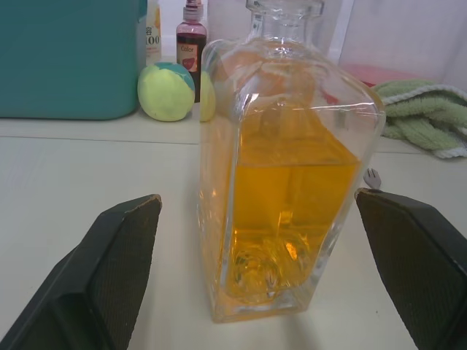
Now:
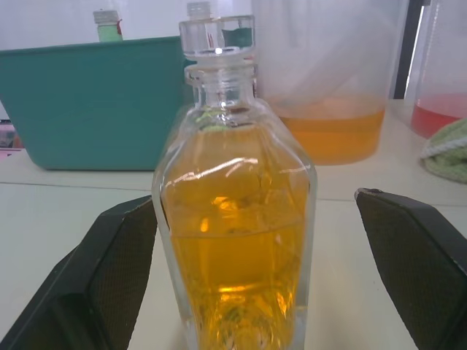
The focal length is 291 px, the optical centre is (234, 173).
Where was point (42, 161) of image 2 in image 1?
out of view
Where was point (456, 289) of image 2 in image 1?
on the gripper
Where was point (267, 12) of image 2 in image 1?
out of view
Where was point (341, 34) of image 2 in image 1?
out of view
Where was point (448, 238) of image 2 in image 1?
on the gripper
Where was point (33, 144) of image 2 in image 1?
out of view
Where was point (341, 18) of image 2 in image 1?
out of view
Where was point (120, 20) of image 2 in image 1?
out of view
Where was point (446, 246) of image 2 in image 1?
on the gripper
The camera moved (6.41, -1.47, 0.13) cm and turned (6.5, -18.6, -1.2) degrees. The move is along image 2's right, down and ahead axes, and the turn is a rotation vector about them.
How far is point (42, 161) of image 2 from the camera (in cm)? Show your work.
Match in image 1: out of view, so can't triangulate
Estimated depth ≈ 35.3 cm
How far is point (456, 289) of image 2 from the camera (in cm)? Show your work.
Match in image 1: it moves with the camera, so can't triangulate
Estimated depth ≈ 5.8 cm
